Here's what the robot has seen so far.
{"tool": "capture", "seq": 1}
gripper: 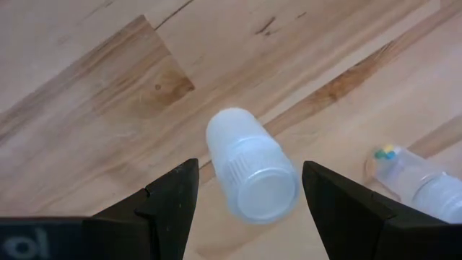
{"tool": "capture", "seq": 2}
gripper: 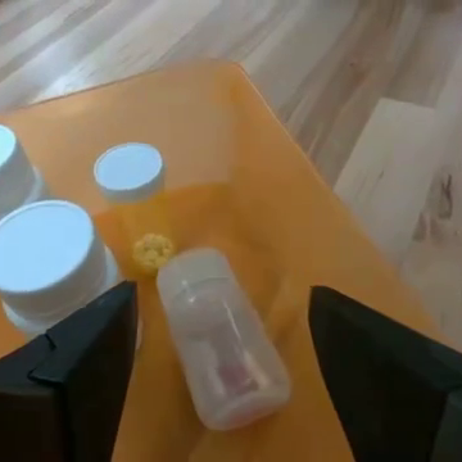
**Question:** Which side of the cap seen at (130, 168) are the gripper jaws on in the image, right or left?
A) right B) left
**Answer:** A) right

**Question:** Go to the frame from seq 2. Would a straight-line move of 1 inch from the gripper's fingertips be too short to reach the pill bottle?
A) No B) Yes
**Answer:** B) Yes

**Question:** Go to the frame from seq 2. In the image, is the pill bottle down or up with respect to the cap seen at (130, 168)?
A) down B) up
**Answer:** A) down

